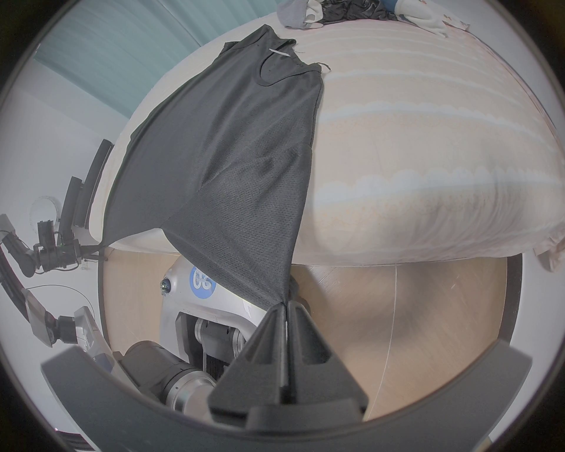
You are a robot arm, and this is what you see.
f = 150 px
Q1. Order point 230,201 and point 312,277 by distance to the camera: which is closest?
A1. point 230,201

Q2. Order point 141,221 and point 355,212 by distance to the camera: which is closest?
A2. point 355,212

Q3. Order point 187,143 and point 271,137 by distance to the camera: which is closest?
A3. point 271,137

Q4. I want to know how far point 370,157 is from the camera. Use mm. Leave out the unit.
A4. 100

